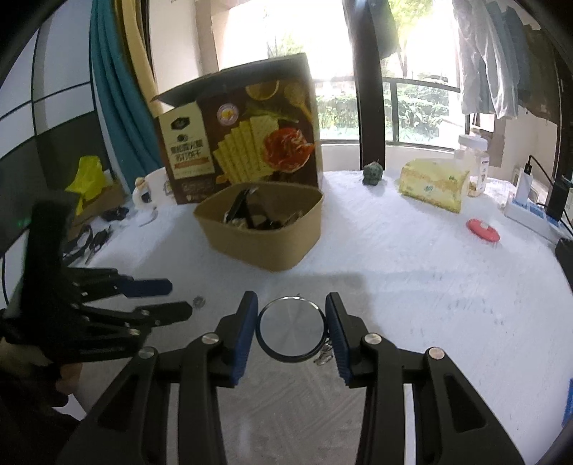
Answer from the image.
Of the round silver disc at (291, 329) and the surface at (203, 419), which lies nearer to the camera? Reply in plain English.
Between the round silver disc at (291, 329) and the surface at (203, 419), the lens is nearest to the surface at (203, 419).
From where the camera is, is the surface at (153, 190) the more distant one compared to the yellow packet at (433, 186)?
Yes.
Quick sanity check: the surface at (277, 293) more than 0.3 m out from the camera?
No.
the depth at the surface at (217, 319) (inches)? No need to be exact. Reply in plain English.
Measured from the camera, the surface at (217, 319) is 8 in away.
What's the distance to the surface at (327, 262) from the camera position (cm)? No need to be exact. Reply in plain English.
The distance from the camera to the surface at (327, 262) is 24 cm.
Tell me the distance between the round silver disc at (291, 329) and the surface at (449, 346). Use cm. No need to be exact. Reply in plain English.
A straight line from the round silver disc at (291, 329) to the surface at (449, 346) would be 14 cm long.
